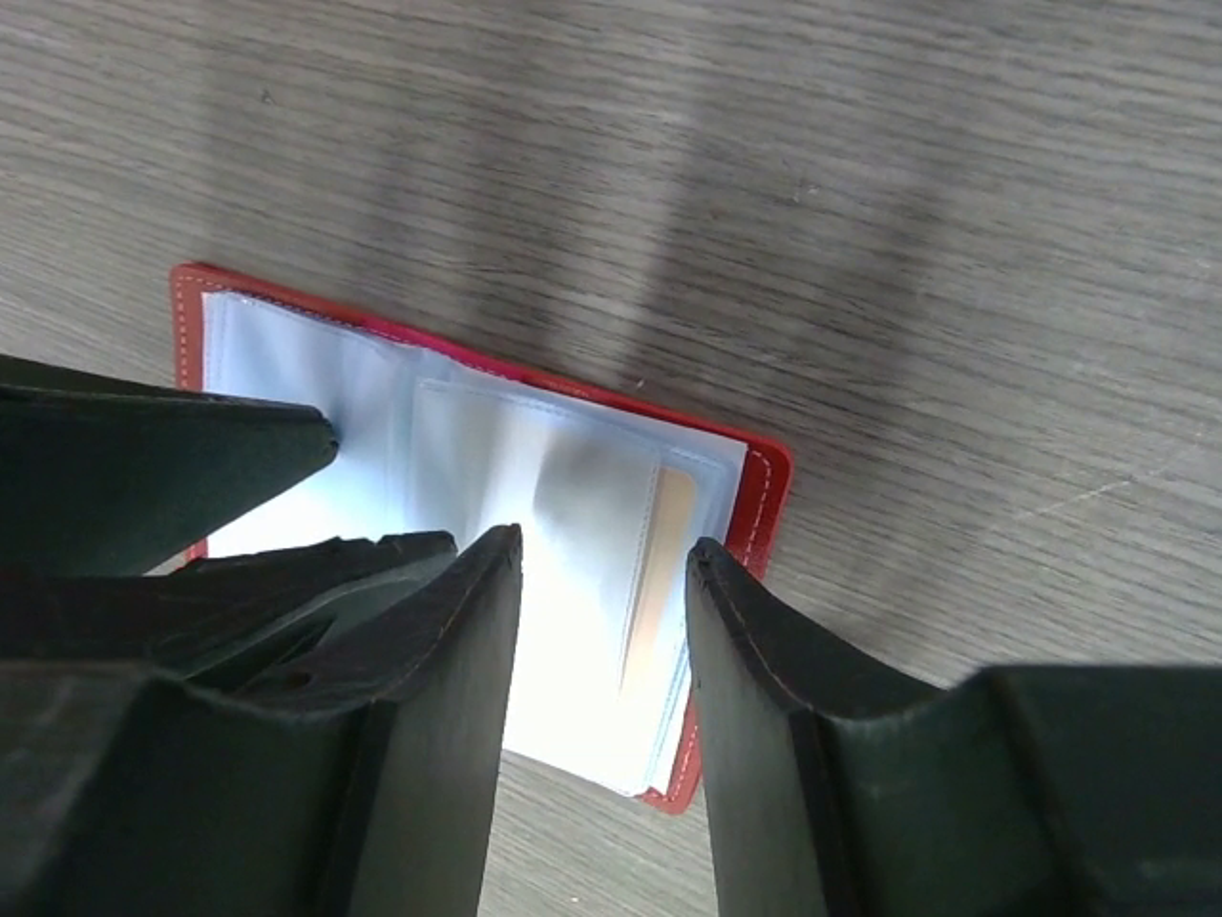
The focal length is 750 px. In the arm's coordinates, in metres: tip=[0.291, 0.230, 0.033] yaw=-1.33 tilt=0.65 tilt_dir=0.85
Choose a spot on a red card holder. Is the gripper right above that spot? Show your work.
Red card holder: pixel (770, 463)
Going straight down, the gripper lands at: (630, 516)
Gap right in the picture ≈ 0.030 m
Gap up in the picture ≈ 0.016 m
Picture right, in the arm's axes = (cos(yaw), sin(yaw)) = (cos(-1.33), sin(-1.33)) = (0.238, -0.971)
Picture up, in the arm's axes = (-sin(yaw), cos(yaw)) = (0.971, 0.238)
Move = gap right × picture right + gap up × picture up = 0.030 × (0.238, -0.971) + 0.016 × (0.971, 0.238) = (0.023, -0.025) m
Goal = tip + move = (0.291, 0.230) + (0.023, -0.025) = (0.314, 0.205) m
Distance to move = √(0.023² + (-0.025)²) = 0.034 m
Lined up (within 0.02 m)? 0.034 ≥ 0.02, so no
